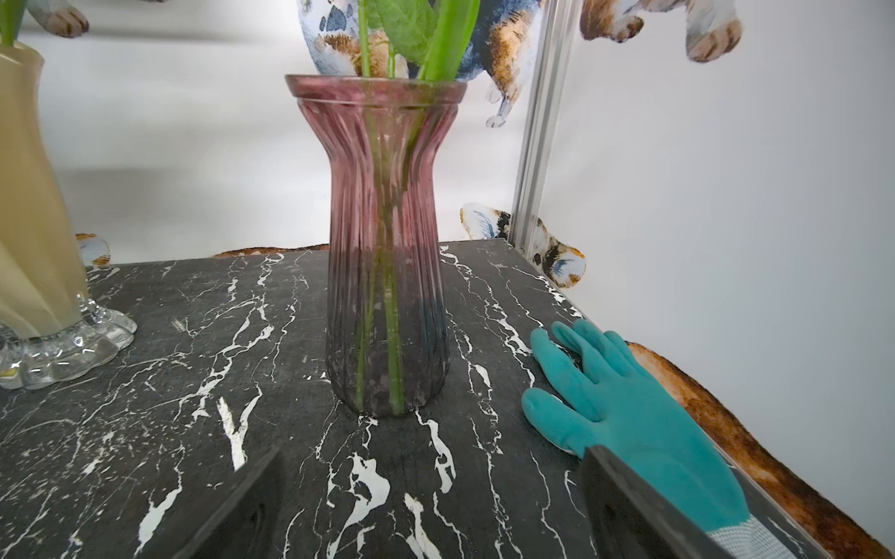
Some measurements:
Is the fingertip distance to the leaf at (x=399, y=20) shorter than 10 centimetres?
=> no
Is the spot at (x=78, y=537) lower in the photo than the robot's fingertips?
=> yes
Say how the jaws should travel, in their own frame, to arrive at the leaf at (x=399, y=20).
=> left 2.8 centimetres / up 13.7 centimetres / forward 17.6 centimetres
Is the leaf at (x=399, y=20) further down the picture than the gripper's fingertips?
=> no
